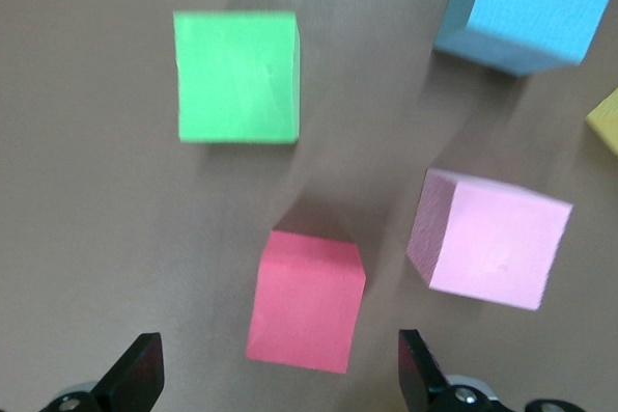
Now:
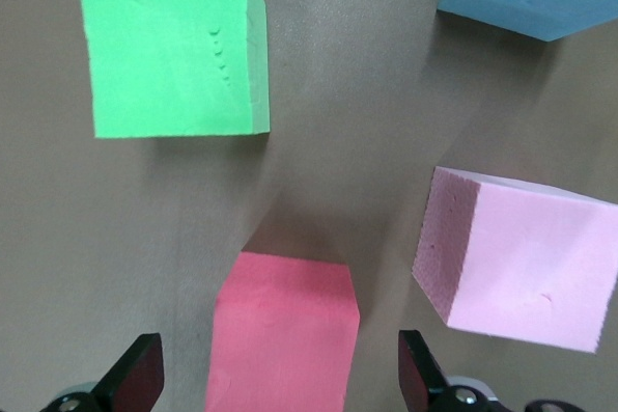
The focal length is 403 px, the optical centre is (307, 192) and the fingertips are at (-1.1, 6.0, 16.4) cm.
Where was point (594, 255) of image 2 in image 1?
[539, 238]
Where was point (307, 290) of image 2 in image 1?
[326, 259]
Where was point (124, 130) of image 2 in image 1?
[201, 136]
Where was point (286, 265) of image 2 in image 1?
[309, 241]
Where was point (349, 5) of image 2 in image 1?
[365, 40]
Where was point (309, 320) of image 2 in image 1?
[327, 280]
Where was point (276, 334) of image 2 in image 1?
[303, 289]
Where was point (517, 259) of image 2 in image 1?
[483, 240]
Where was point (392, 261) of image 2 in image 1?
[391, 241]
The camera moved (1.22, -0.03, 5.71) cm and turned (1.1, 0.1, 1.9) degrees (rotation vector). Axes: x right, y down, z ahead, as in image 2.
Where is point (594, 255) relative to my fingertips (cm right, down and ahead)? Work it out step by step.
Match in image 1: (539, 238)
Lens distortion: small
Corrected for the turn = (539, 238) rotated by (-1.1, -0.1, -1.9) degrees = (540, 238)
Parallax in x = 540 - 594 = -54 px
Pixels from centre = 540 - 307 = 233 px
Depth = (focal length · move right - pixels from centre · move ahead) / parallax = (403 · 1.22 - 233 · 5.71) / (-54) = (491.66 - 1330.43) / (-54) = -838.77 / (-54) = 15.5 cm
Right of the camera ≈ 11.2 cm
Down from the camera ≈ 2.5 cm
Offset = (right, down, depth) - fingertips = (11.2, 2.5, 15.5) - (-1.1, 6.0, 16.4) = (12.3, -3.5, -0.9) cm
Between the fingers? no
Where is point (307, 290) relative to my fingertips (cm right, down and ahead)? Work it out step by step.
Match in image 1: (326, 259)
Lens distortion: small
Corrected for the turn = (326, 259) rotated by (-1.1, -0.1, -1.9) degrees = (328, 266)
Parallax in y = 266 - 290 = -24 px
Pixels from centre = 266 - 192 = 74 px
Depth = (focal length · move down - pixels from centre · move ahead) / parallax = (403 · (-0.03) - 74 · 5.71) / (-24) = (-12.09 - 422.54) / (-24) = -434.63 / (-24) = 18.1 cm
Right of the camera = (x - centre x) · depth / focal length = (307 - 307) · 18.1 / 403 = 0.0 cm
Down from the camera = (y - centre y) · depth / focal length = (290 - 192) · 18.1 / 403 = 4.4 cm
Offset = (right, down, depth) - fingertips = (0.0, 4.4, 18.1) - (-1.1, 6.0, 16.4) = (1.1, -1.6, 1.7) cm
Between the fingers? no
